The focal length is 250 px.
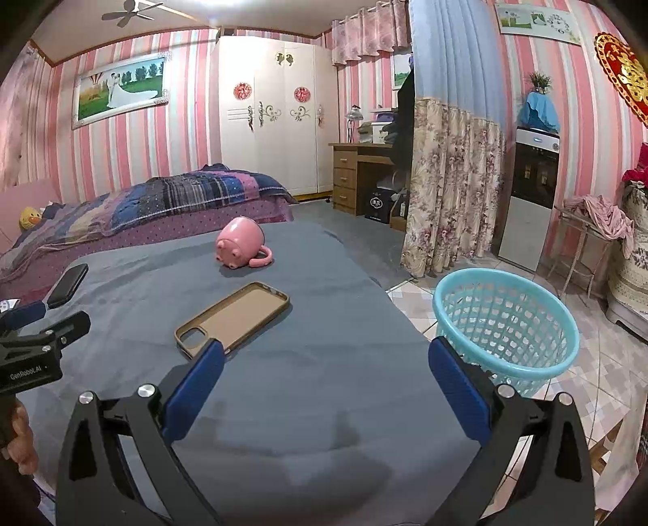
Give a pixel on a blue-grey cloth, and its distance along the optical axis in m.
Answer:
(324, 323), 0.291 m

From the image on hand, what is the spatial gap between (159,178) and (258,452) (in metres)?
2.923

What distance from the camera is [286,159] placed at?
108.93 inches

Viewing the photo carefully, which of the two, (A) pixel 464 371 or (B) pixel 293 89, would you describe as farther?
(B) pixel 293 89

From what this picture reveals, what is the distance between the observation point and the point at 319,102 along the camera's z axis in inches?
105.83

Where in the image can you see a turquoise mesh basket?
(506, 327)

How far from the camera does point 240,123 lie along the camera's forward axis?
2.278 meters

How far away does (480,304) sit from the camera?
1.319ft

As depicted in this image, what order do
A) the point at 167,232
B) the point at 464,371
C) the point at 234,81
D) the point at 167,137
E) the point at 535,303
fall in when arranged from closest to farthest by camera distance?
1. the point at 464,371
2. the point at 535,303
3. the point at 167,232
4. the point at 234,81
5. the point at 167,137

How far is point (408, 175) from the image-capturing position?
6.258 feet

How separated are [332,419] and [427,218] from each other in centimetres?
112.4

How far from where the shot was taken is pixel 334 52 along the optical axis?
240.8cm

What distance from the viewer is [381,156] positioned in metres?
2.016

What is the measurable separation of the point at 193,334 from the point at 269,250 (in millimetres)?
219

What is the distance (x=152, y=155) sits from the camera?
2.289 meters

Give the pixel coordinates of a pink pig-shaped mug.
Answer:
(241,241)

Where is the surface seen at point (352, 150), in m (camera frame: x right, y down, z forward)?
(0.277, -1.133, 2.258)

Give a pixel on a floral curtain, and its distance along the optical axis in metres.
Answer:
(449, 183), 1.103 metres

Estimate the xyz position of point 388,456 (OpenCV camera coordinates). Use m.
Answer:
(0.049, 0.147, 0.146)

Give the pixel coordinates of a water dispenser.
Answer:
[530, 194]

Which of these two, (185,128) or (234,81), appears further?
(185,128)

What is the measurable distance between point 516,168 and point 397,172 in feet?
3.571

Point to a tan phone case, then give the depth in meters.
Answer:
(234,317), 0.295 meters
